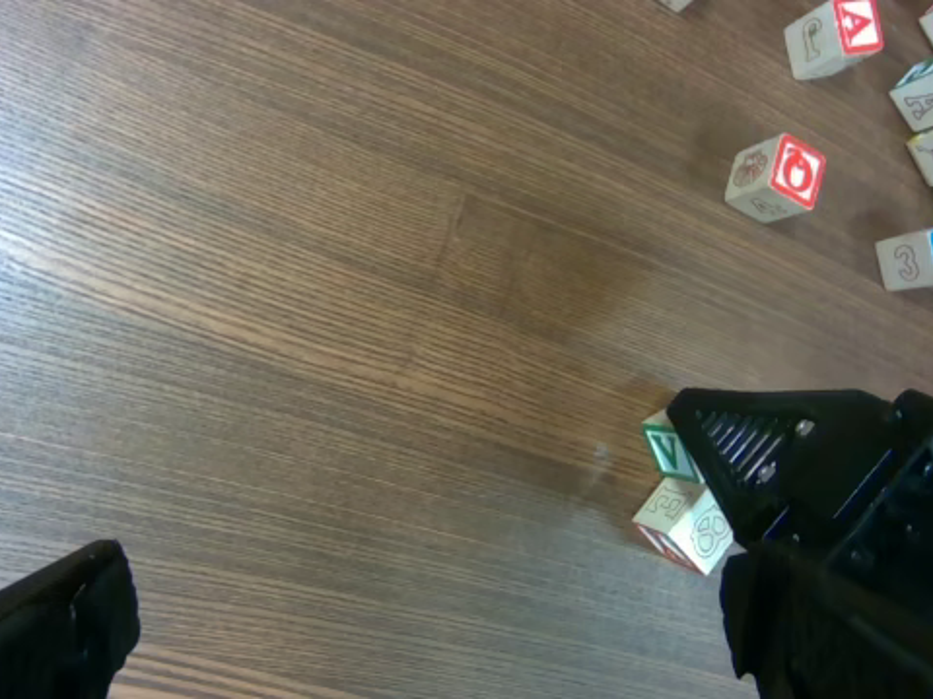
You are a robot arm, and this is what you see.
Q: Where, left or right, would the pretzel-marked cube @ (780,166) be in a top-bottom flipped copy of the picture?
A: right
Q: Want the pretzel-marked cube @ (780,166) closer to the image centre? Push it from which side, left or right?
A: right
